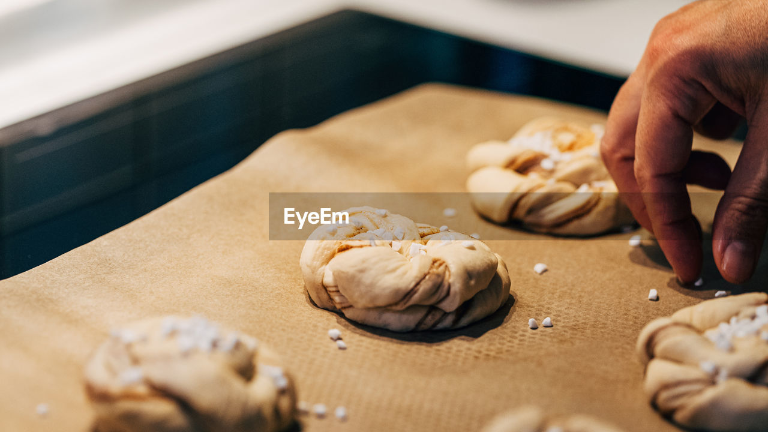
Which of the two, the braided dough bun seen at (402, 273) or the knotted dough seen at (187, 380), is further from the camera?
the braided dough bun

Can you estimate how long the knotted dough seen at (187, 380) is? Answer in meters.
0.074 metres

What is the maximum extent of the braided dough bun seen at (402, 273)? Answer in meters.
0.088 metres

how far is it the knotted dough seen at (187, 380) to the braided dough bun seen at (402, 273)
Answer in meters.
0.104 metres

